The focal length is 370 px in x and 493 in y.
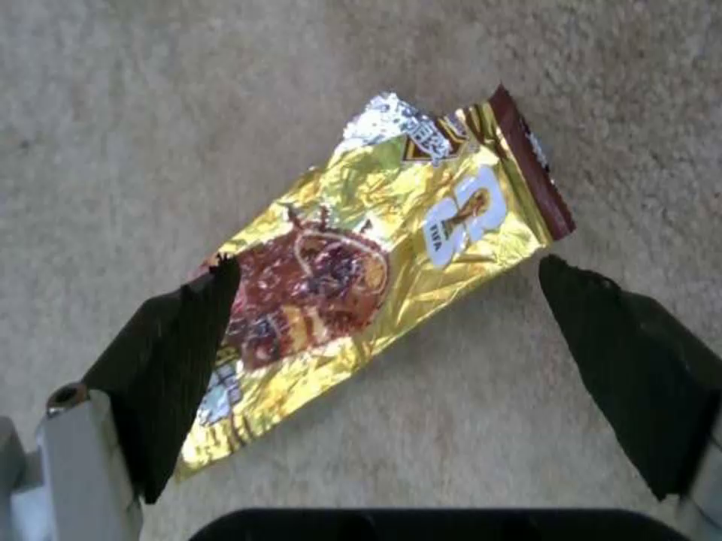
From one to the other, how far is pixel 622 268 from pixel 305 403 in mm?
141

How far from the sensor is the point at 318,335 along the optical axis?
170 millimetres

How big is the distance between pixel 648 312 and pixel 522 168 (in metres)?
0.06

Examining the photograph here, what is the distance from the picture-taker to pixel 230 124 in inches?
7.02

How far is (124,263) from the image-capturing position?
0.21 m

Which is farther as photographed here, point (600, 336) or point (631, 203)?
point (631, 203)

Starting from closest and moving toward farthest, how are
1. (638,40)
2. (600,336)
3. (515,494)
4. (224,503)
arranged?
1. (600,336)
2. (638,40)
3. (515,494)
4. (224,503)

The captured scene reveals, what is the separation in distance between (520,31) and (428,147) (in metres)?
0.05

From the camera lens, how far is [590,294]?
0.330ft

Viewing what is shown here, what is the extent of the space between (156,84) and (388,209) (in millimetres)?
132

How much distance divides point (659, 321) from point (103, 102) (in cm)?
25.1

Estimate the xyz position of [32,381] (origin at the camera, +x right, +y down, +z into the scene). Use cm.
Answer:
(-21.9, 5.5, 24.2)

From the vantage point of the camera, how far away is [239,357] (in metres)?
0.18

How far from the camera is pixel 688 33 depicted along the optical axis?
0.414 ft

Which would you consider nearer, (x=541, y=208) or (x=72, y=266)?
(x=541, y=208)

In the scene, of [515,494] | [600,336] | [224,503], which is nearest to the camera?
[600,336]

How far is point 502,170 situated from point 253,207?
0.12 meters

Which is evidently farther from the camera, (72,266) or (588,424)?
(72,266)

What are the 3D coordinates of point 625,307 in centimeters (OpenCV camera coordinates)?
(6.5, 0.7, 8.9)

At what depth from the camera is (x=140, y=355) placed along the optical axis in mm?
76

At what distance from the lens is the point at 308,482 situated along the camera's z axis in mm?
192

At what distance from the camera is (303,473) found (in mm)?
192

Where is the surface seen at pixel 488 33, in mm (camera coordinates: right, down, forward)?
(50, -70, 143)
